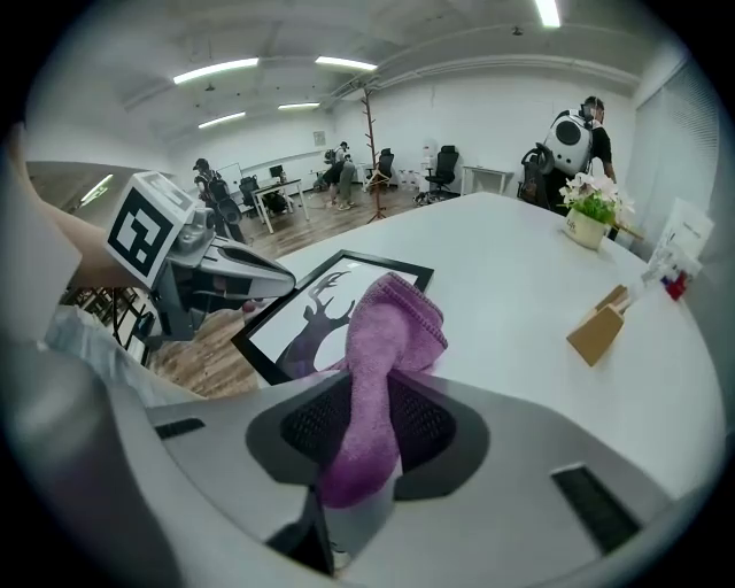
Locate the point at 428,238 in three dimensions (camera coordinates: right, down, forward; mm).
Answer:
(116, -100, 323)

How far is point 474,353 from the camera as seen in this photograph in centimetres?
14.3

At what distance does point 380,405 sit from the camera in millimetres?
96

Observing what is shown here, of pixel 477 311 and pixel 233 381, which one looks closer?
pixel 477 311

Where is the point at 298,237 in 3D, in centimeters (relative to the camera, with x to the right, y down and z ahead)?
(-113.7, -82.8, 257.5)

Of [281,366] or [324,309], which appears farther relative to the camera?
[324,309]

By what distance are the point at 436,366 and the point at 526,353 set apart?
0.097 meters

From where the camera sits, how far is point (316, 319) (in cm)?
17.9

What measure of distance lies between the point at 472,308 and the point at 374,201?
409.1 cm

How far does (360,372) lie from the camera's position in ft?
0.340

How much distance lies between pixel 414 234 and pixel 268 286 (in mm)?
284

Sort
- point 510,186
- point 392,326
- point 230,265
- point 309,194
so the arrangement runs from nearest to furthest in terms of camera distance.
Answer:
point 392,326 → point 230,265 → point 510,186 → point 309,194

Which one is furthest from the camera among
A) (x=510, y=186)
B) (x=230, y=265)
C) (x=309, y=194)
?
(x=309, y=194)

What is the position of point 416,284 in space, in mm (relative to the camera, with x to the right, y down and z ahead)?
(56, -6, 207)

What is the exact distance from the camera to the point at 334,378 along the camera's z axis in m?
0.092

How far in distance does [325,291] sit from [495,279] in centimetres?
23.6

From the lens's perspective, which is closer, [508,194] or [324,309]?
[324,309]

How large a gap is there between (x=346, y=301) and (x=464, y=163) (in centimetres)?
437.5

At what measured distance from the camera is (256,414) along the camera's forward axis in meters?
0.052

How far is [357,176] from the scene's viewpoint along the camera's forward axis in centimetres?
512.2

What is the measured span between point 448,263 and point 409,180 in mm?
5132

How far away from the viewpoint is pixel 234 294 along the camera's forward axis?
14.7 cm

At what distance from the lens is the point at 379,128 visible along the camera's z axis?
13.179ft
